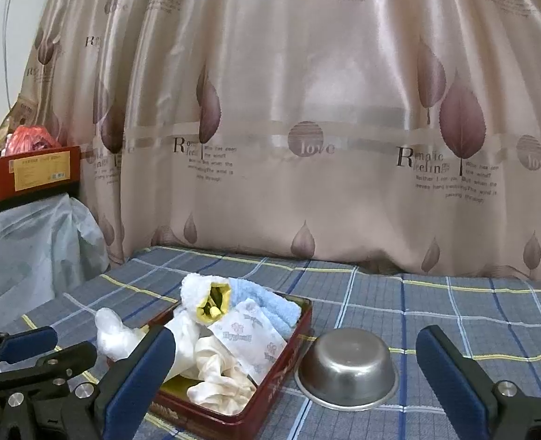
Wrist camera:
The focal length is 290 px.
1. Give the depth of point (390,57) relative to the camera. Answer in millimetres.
Approximately 472mm.
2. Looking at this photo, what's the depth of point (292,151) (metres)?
Approximately 0.603m.
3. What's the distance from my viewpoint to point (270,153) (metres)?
Approximately 0.612m.
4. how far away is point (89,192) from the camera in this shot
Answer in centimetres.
Approximately 89.2cm.
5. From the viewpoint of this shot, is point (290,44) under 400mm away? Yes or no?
No.
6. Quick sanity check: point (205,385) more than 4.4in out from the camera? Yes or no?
Yes.
